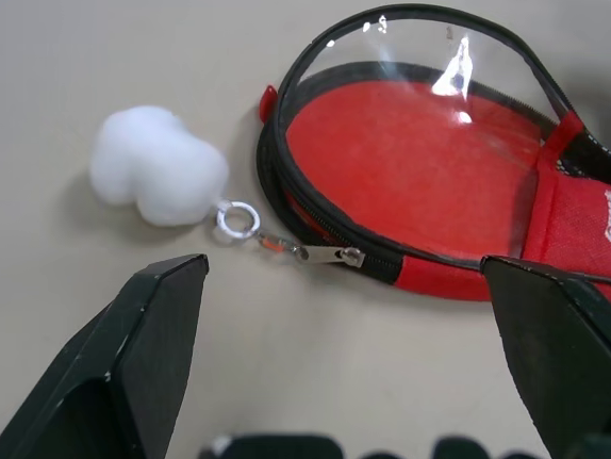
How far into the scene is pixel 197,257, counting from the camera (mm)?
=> 100 millimetres from the camera.
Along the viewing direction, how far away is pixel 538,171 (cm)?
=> It's roughly 23.9 centimetres from the lens.
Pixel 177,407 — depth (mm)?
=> 78 millimetres.
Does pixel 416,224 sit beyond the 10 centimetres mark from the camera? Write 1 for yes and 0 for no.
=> 1
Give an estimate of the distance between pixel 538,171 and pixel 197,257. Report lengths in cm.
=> About 21.5 centimetres apart.
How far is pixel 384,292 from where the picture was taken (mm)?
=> 196 millimetres from the camera.
